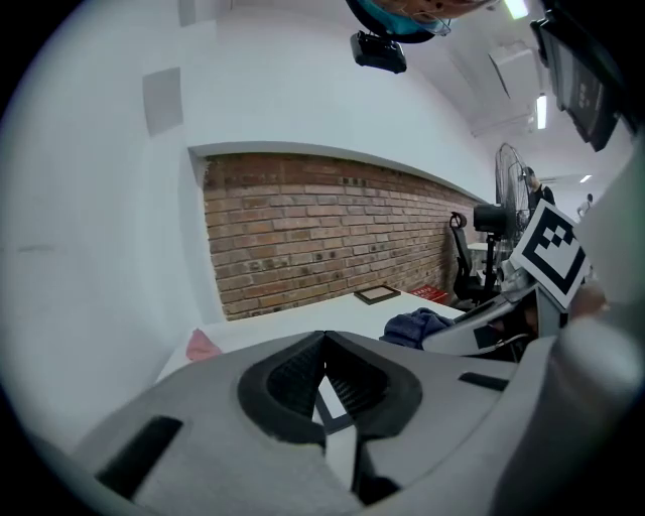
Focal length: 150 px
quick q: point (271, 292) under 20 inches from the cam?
no
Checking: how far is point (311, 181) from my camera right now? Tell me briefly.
The distance between the lens and point (311, 181) is 74.3 centimeters.
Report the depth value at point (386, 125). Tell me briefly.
Point (386, 125) is at a depth of 73.5 centimeters.
